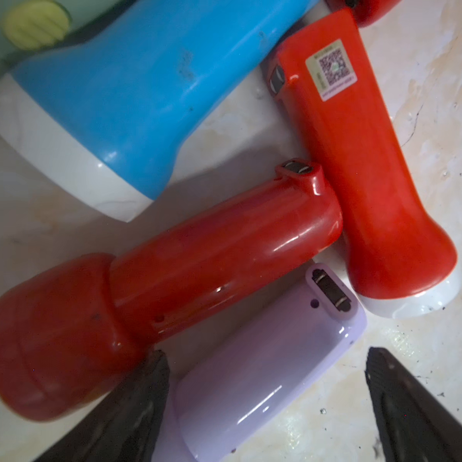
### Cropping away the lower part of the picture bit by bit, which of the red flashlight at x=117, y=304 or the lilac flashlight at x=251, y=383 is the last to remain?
The red flashlight

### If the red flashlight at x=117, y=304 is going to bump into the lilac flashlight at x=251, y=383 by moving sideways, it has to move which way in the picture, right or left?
Right

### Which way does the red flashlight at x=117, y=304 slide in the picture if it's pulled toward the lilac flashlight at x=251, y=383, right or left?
Right

